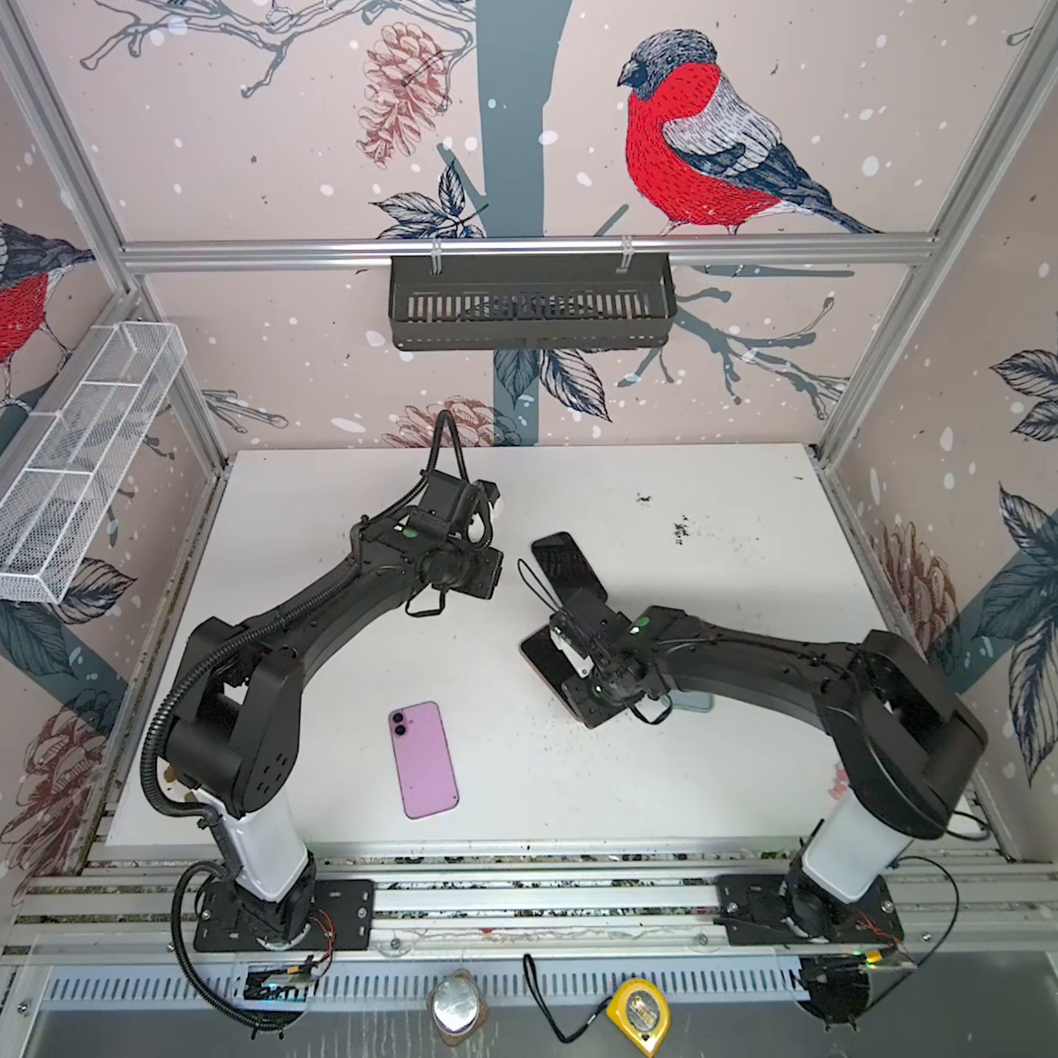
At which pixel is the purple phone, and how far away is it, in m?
(425, 777), 0.855 m
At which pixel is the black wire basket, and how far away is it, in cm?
(433, 305), 95.8 cm
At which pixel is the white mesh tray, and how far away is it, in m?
(26, 550), 0.711 m
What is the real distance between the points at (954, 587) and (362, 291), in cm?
99.9
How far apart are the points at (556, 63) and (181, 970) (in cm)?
113.8
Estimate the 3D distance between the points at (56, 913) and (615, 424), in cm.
110.1
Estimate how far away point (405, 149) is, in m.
0.87
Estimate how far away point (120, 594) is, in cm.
98.4
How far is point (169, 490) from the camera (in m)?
1.14
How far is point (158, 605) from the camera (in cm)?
108.7
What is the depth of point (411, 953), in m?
0.72
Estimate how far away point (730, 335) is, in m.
1.09
